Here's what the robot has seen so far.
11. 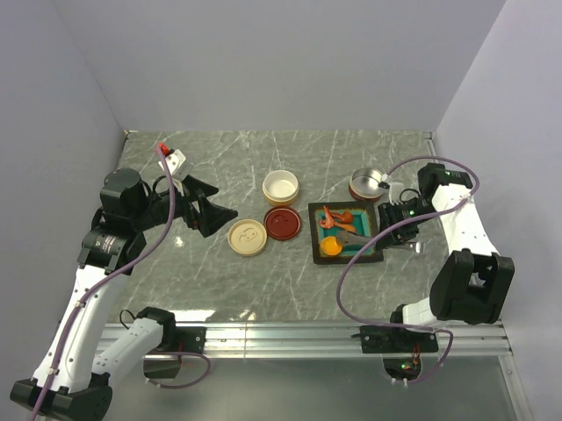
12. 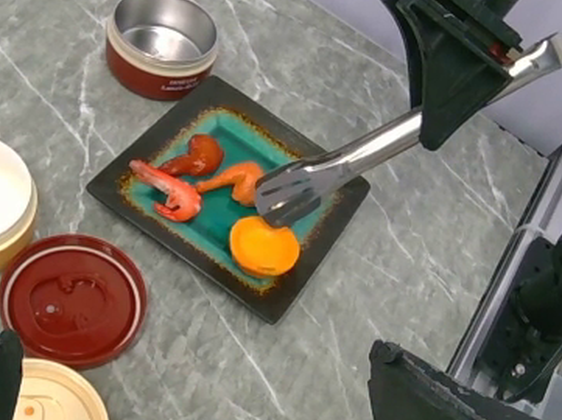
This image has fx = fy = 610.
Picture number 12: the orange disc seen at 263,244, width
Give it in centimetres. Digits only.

6.3

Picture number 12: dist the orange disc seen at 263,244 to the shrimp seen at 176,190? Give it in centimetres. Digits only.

9.7

